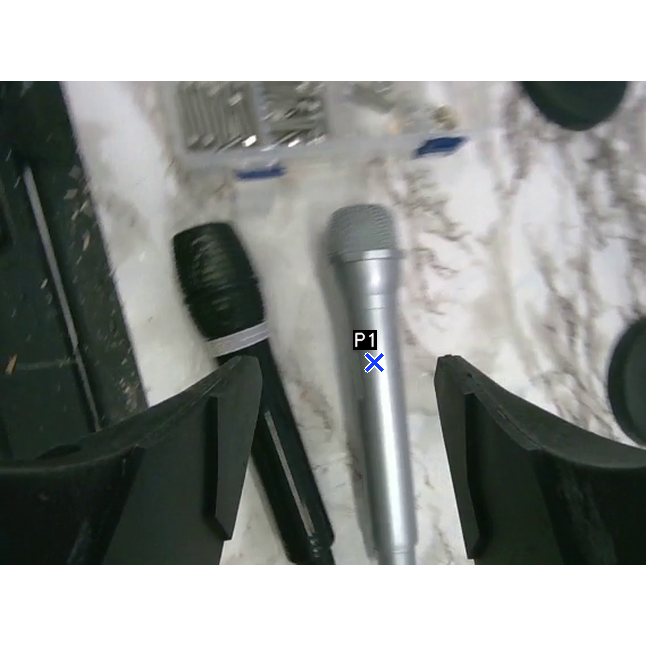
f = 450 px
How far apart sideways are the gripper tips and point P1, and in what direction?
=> Right: 1.1 centimetres.
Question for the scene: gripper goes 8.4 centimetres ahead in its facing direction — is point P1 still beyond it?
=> No.
